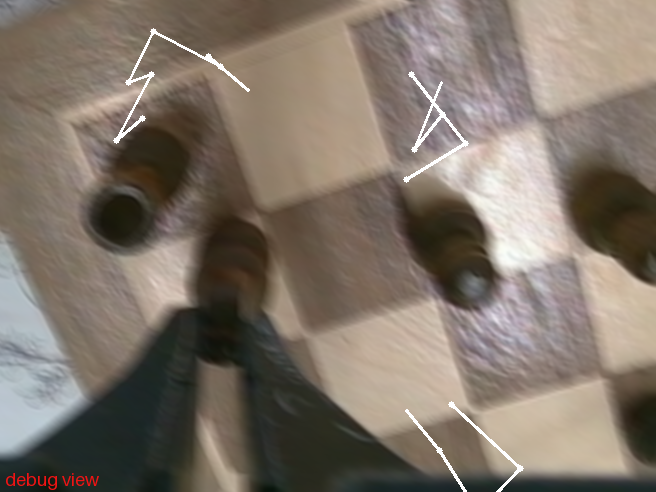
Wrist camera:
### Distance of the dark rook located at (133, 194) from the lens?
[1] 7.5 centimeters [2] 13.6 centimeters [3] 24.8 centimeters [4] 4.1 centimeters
2

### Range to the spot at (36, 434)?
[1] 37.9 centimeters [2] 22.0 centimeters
2

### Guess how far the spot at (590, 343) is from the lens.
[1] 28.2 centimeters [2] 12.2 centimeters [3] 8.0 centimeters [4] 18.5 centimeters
4

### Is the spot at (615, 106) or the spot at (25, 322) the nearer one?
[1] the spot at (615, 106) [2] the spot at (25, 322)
1

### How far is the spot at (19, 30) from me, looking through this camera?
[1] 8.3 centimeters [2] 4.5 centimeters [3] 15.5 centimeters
3

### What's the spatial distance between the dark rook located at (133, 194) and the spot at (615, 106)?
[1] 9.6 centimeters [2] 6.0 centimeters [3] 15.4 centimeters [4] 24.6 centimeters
1

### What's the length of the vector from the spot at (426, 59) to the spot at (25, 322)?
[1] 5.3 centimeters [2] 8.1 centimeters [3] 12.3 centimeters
3

